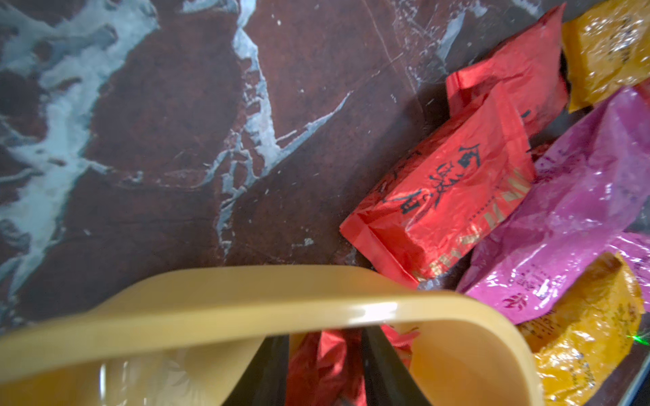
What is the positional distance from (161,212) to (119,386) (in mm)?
67

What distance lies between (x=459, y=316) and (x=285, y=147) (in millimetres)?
89

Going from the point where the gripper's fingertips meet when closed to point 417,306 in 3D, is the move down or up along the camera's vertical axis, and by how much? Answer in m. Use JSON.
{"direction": "up", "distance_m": 0.027}

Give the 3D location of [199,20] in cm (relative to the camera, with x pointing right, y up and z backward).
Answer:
(-5.2, 7.1, -9.4)

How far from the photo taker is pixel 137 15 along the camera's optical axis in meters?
0.088

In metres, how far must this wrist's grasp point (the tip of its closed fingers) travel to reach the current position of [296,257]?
0.034

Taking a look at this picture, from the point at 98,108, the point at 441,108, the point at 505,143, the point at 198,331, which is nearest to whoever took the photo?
the point at 198,331

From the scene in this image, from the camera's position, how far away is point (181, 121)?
0.309ft

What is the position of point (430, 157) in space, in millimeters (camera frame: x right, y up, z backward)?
(49, 19, -105)

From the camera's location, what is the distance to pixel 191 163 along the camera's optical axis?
0.096 metres

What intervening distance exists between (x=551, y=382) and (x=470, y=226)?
120 mm

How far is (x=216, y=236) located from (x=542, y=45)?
0.190 metres

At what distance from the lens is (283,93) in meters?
0.106

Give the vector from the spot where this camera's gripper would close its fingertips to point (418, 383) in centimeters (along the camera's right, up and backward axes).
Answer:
(4.7, -3.4, -1.8)

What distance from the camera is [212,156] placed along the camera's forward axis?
0.099 meters

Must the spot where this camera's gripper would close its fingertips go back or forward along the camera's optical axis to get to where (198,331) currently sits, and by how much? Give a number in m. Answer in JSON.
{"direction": "back", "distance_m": 0.055}

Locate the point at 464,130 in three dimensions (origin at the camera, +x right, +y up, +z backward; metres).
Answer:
(0.066, 0.031, -0.107)

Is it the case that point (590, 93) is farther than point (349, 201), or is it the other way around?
point (590, 93)

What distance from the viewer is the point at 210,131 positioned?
98mm

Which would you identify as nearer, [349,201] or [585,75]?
[349,201]

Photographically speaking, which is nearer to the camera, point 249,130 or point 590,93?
point 249,130

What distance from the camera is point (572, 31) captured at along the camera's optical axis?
0.473ft

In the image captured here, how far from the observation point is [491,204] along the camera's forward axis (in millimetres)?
115

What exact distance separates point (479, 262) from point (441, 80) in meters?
0.104

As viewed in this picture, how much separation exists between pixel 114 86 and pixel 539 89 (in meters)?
0.205

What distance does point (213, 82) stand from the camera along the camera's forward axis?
0.319 feet

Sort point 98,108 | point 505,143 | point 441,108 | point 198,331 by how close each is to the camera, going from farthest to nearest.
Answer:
point 441,108
point 505,143
point 98,108
point 198,331
